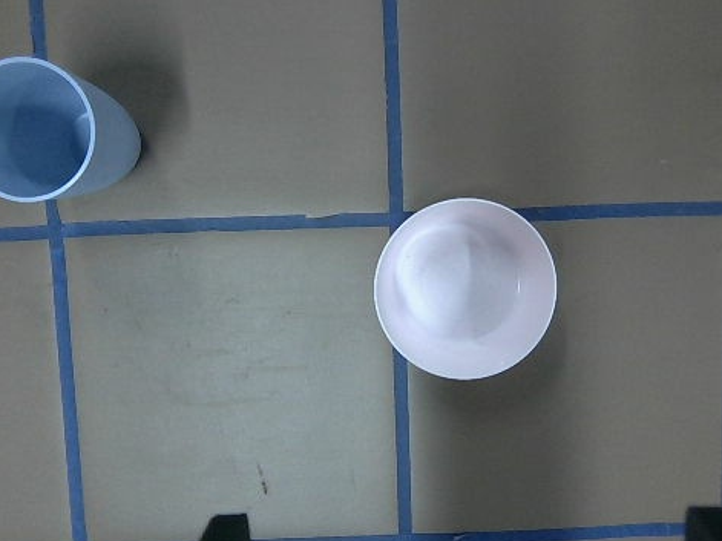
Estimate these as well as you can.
Q1. How far away does the pale pink bowl at (466, 287) sit from the point where this was shot? Not visible? Then just say "none".
A1. About 50.1cm

